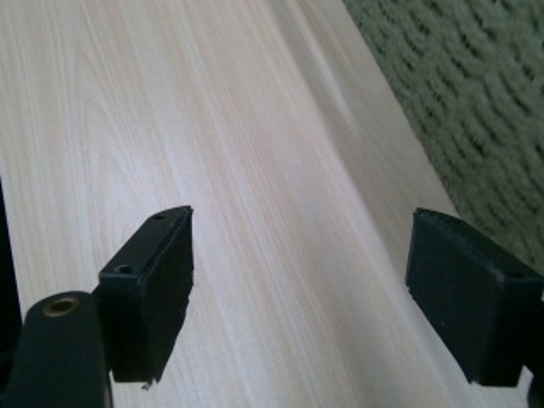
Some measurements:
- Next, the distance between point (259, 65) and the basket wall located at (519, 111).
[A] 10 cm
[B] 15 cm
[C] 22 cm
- B
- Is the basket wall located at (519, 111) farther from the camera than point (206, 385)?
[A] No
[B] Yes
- A
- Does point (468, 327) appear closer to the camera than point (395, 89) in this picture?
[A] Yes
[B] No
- A
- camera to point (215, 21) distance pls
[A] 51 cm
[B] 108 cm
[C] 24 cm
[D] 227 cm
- C
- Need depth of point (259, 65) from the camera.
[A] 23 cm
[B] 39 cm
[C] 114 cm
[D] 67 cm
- A
